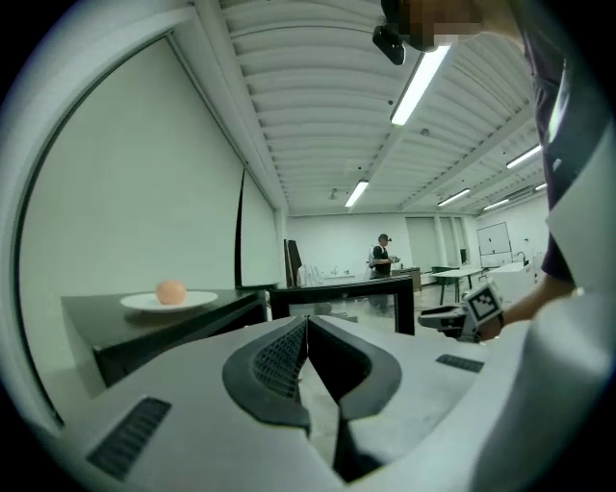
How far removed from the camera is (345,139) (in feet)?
6.245

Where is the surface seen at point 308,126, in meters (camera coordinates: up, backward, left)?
(1.622, -1.640, -0.023)

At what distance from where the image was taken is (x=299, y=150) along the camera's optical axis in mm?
2095

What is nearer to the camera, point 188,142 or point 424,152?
point 188,142

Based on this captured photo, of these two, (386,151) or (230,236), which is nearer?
(230,236)

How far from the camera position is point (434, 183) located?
9.275ft

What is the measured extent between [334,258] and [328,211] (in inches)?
54.86

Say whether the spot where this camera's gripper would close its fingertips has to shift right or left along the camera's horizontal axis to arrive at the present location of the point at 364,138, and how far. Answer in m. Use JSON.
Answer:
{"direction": "right", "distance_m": 0.881}

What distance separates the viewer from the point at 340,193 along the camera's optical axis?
3.669 m

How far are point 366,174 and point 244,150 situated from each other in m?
2.438

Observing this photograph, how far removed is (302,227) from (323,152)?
7.895 feet

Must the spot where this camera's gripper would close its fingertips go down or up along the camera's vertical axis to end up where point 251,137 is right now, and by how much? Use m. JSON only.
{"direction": "up", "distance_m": 1.382}

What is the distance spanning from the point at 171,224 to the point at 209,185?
55.3cm

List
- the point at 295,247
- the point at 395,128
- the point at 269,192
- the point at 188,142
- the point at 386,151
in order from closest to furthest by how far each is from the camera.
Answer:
the point at 188,142, the point at 395,128, the point at 386,151, the point at 269,192, the point at 295,247

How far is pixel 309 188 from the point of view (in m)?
3.344

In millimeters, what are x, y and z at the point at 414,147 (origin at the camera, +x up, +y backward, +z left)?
(1728, -1908, -1882)

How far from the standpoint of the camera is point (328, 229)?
4.285 m

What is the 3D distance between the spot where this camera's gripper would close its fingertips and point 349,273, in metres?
4.256

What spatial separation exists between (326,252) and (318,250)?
25.9 centimetres

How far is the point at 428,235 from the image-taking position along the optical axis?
167.23 inches

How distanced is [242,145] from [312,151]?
114.5cm

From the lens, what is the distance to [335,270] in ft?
13.570

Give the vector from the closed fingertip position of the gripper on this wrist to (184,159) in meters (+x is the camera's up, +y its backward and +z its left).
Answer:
(0.677, -0.652, 0.884)

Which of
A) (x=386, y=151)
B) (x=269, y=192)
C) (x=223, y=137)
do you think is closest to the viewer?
(x=223, y=137)

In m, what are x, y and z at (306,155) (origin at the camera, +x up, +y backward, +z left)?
(1.536, -2.223, 0.004)

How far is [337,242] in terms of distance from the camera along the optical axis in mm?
4227

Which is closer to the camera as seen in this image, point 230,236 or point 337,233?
point 230,236
